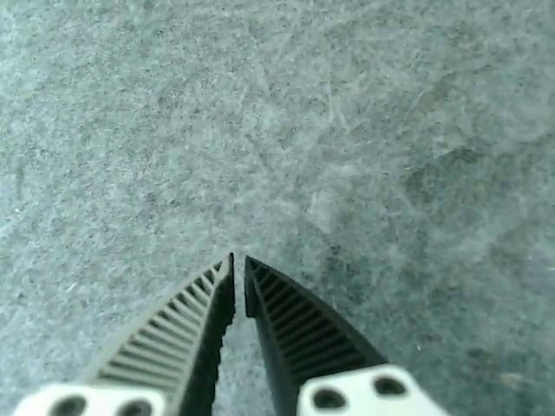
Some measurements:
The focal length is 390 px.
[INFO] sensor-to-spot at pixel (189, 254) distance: 6.5in
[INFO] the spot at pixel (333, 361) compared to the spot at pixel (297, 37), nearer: The spot at pixel (333, 361)
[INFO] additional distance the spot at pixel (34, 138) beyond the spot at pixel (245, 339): 1.6in
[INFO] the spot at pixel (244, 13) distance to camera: 7.9in
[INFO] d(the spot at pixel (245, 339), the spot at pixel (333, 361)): 2.9in
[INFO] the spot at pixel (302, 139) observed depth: 6.9in
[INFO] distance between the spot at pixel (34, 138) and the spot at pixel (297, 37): 5.4in
